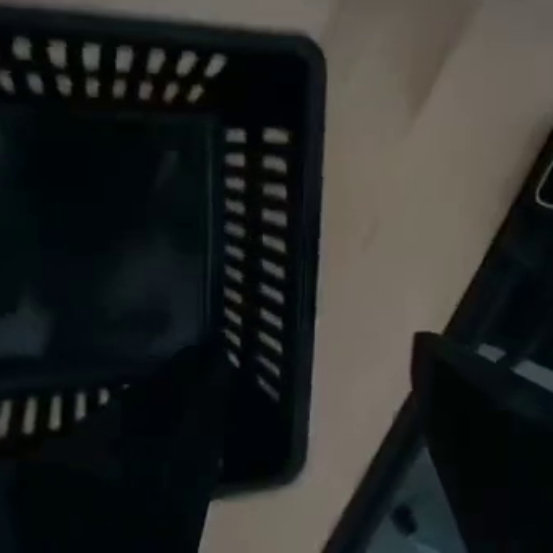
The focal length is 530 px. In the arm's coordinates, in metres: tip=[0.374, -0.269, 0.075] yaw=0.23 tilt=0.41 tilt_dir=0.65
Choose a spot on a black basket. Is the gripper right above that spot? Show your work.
Black basket: at (213, 91)
Spot straight below the gripper: (238, 291)
Gap right in the picture: about -0.007 m
Gap up in the picture: about 0.061 m
Picture right, in the arm's axes = (cos(yaw), sin(yaw)) = (cos(0.23), sin(0.23)) = (0.974, 0.228)
Picture up, in the arm's axes = (-sin(yaw), cos(yaw)) = (-0.228, 0.974)
Move = gap right * picture right + gap up * picture up = -0.007 * (0.974, 0.228) + 0.061 * (-0.228, 0.974) = (-0.021, 0.058) m
Target = tip + move = (0.374, -0.269) + (-0.021, 0.058) = (0.353, -0.211) m
Distance to move = sqrt((-0.021)^2 + 0.058^2) = 0.062 m
Lined up (within 0.02 m)? 0.062 >= 0.02, so no
